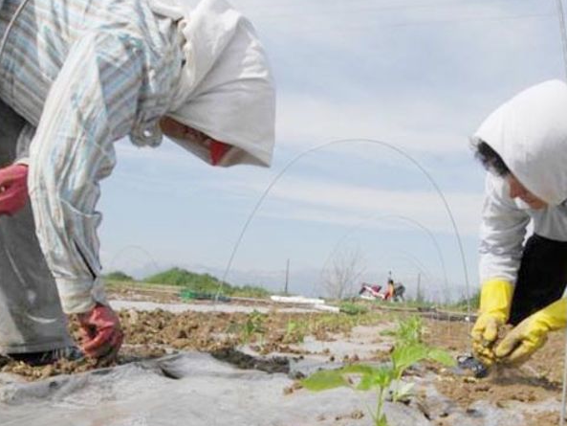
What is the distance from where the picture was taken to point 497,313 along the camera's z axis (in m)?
2.98

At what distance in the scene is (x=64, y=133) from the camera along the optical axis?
1.97 m

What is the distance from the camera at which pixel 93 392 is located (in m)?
2.00

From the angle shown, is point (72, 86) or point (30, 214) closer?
point (72, 86)

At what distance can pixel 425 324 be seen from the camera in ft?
22.9

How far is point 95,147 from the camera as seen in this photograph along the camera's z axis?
1.98m

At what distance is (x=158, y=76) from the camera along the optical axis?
2.11m

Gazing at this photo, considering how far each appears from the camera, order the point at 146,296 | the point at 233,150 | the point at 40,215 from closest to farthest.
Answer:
the point at 40,215
the point at 233,150
the point at 146,296

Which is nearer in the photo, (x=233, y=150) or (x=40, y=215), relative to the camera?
(x=40, y=215)

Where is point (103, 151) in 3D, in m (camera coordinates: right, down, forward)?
(-0.47, -0.16, 2.00)

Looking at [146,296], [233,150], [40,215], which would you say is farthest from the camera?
[146,296]

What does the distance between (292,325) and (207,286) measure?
10263mm

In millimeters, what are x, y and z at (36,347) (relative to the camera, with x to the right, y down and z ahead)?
(-796, 435, 2478)

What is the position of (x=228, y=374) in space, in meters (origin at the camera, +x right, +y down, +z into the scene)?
(-0.16, 0.49, 2.33)

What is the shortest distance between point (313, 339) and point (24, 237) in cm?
241

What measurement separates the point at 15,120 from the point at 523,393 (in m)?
1.79

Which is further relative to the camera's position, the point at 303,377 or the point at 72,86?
the point at 303,377

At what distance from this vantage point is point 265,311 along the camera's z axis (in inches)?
317

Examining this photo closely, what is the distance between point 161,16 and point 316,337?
9.04 feet

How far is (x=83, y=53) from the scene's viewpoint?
2.01m

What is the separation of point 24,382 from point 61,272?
32 cm

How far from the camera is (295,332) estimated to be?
4.39 metres

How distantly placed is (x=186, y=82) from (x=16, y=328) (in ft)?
3.17
